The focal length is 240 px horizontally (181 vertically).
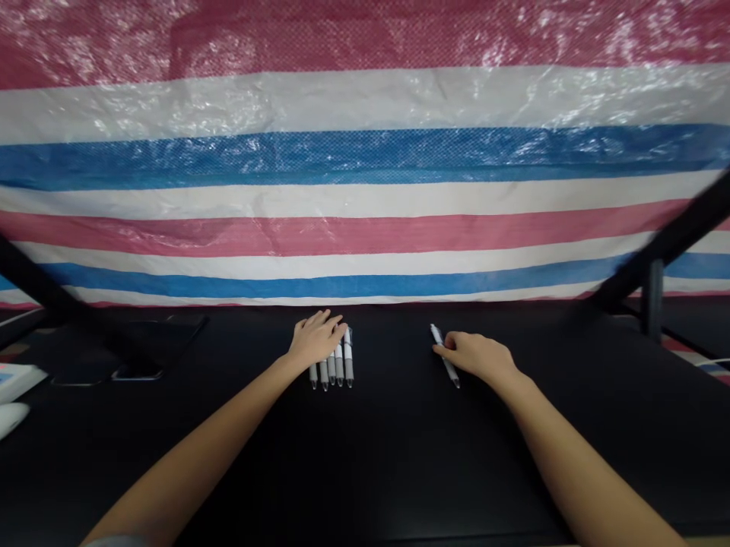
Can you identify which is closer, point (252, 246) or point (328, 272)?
point (252, 246)

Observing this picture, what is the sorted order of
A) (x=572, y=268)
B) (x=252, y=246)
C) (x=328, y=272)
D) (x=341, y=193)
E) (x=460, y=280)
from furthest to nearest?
(x=572, y=268)
(x=460, y=280)
(x=328, y=272)
(x=252, y=246)
(x=341, y=193)

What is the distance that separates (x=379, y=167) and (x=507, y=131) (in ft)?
0.443

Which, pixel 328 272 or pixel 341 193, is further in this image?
pixel 328 272

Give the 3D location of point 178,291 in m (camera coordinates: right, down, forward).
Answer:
(-0.347, 0.045, 0.414)

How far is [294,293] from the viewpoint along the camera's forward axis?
42.4cm

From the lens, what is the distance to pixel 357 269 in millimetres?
391

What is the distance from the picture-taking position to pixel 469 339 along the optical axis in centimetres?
37.5

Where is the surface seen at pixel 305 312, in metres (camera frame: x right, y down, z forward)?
(-0.132, 0.113, 0.520)

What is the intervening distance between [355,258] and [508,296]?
1.163 feet

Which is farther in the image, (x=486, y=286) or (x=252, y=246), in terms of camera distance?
(x=486, y=286)

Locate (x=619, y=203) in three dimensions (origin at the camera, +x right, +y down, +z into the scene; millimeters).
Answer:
(354, -130, 374)

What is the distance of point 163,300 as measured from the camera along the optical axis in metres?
0.445

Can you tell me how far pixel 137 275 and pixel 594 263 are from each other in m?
0.838

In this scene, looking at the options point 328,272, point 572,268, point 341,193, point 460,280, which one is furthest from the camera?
point 572,268

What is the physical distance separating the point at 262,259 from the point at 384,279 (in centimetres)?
20.5

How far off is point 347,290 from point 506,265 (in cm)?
27.8

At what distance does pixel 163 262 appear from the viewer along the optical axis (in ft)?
1.137

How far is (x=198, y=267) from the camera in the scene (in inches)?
14.11

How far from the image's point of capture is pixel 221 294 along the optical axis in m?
0.417

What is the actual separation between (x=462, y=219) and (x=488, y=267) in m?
0.136

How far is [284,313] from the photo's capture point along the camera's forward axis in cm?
50.8

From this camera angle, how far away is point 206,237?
1.056ft
